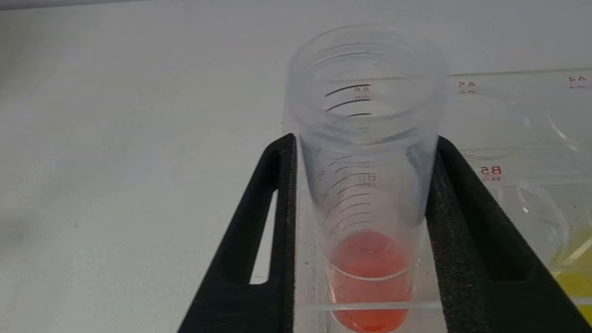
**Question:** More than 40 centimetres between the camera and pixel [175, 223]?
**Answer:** No

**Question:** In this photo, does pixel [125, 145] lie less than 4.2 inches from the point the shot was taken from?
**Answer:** No

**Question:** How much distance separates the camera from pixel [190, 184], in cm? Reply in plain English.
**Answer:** The z-distance from the camera to pixel [190, 184] is 23.1 centimetres.

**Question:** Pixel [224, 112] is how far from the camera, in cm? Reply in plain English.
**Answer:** Along the camera's viewing axis, pixel [224, 112] is 25.7 centimetres out.

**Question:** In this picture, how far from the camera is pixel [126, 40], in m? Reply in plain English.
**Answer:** The estimated depth of pixel [126, 40] from the camera is 0.309 metres.

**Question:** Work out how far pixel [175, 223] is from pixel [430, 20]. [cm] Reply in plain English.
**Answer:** The actual distance between pixel [175, 223] and pixel [430, 20] is close to 20.4 centimetres.

